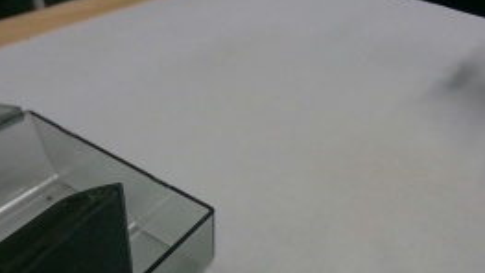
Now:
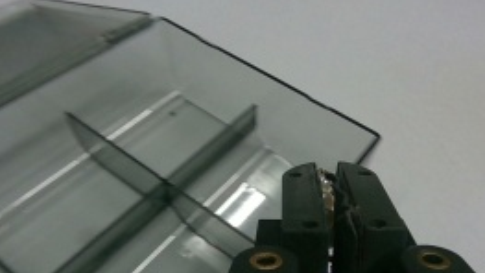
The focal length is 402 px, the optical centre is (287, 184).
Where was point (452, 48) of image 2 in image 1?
[342, 118]
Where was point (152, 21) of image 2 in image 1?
[22, 114]
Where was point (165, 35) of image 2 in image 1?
[35, 127]
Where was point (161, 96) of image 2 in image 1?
[41, 182]
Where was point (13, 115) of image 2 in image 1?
out of view
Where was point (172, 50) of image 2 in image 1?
[44, 140]
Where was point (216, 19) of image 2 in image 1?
[114, 106]
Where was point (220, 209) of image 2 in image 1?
out of view
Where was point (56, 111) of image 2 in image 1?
out of view
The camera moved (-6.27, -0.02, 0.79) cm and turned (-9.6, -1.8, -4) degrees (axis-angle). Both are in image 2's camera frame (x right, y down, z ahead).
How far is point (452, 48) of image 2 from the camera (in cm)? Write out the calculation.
In image 1: (342, 118)
Lens distortion: small
Corrected for the turn = (342, 118) rotated by (9.6, 1.8, 4) degrees = (365, 50)
Shift in x = 365 − 452 = -87 px
Pixels from centre = 365 − 287 = 78 px
Depth = (focal length × move right − pixels from centre × move ahead) / shift = (402 × (-6.27) − 78 × 0.79) / (-87) = (-2520.54 − 61.62) / (-87) = -2582.16 / (-87) = 29.7 cm
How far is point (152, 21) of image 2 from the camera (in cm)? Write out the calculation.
In image 1: (22, 114)
Lens distortion: small
Corrected for the turn = (22, 114) rotated by (9.6, 1.8, 4) degrees = (36, 25)
Shift in x = 36 − 152 = -116 px
Pixels from centre = 36 − 287 = -251 px
Depth = (focal length × move right − pixels from centre × move ahead) / shift = (402 × (-6.27) − (-251) × 0.79) / (-116) = (-2520.54 − (-198.29)) / (-116) = -2322.25 / (-116) = 20.0 cm
